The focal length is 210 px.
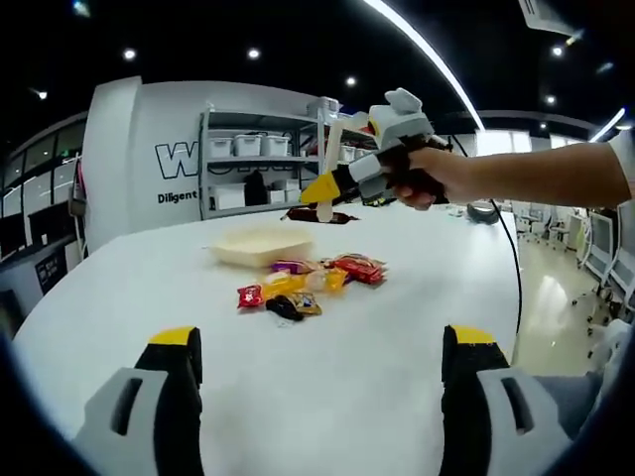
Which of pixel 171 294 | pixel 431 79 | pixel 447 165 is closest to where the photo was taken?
pixel 447 165

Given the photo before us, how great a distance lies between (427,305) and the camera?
0.21 metres

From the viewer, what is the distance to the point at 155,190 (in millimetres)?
1904

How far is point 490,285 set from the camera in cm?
22.9

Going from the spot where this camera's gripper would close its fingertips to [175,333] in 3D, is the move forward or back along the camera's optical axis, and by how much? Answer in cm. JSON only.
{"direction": "back", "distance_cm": 4.4}

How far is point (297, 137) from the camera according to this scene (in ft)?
9.81

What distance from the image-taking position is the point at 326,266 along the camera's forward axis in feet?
1.07

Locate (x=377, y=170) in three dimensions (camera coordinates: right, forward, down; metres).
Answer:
(0.057, 0.200, -0.069)

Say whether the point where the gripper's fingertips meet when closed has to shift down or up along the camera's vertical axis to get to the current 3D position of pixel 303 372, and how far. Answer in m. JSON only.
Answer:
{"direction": "down", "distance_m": 0.050}

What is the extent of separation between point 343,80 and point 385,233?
3.62m

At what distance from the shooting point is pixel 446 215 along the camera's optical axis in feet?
3.08

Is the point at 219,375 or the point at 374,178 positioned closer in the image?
the point at 219,375

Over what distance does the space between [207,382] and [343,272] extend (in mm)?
208

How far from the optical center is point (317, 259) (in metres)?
0.38

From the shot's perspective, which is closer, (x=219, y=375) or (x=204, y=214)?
(x=219, y=375)

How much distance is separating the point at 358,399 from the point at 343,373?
0.088 feet

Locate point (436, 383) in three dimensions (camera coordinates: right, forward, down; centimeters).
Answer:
(8.2, 10.6, 10.5)

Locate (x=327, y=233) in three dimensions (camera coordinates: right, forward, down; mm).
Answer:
(18, 593, -12)

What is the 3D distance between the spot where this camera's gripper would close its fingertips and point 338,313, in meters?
0.10

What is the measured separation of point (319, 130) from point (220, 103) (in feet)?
4.86

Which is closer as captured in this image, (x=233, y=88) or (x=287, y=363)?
(x=287, y=363)

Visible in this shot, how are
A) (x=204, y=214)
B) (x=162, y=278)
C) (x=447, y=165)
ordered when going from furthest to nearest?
(x=204, y=214) > (x=162, y=278) > (x=447, y=165)

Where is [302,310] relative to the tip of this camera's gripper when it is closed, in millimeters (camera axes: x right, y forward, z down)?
(-17, 80, 24)

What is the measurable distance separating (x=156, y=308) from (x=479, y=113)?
5.53 meters

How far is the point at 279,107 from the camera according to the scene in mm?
2825

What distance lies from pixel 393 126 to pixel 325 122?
2.88 meters

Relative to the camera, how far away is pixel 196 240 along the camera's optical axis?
0.56m
